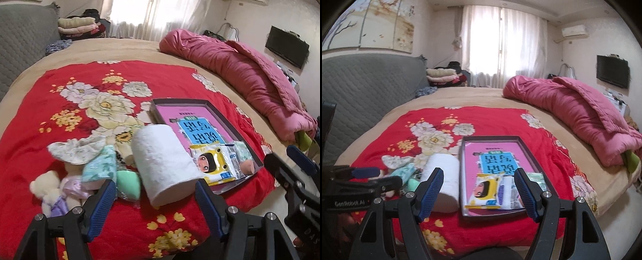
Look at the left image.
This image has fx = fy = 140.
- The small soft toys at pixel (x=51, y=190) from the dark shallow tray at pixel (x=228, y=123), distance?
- 48.7 cm
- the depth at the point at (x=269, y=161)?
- 10.7 cm
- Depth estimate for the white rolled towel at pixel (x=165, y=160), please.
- 20.5 cm
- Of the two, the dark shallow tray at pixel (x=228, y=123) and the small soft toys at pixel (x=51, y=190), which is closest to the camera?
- the small soft toys
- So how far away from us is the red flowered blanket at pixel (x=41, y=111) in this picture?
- 31.3 cm
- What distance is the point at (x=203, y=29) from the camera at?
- 264.5 cm
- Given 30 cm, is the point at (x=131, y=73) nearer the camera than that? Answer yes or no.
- no
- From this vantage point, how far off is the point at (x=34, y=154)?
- 22.1 cm
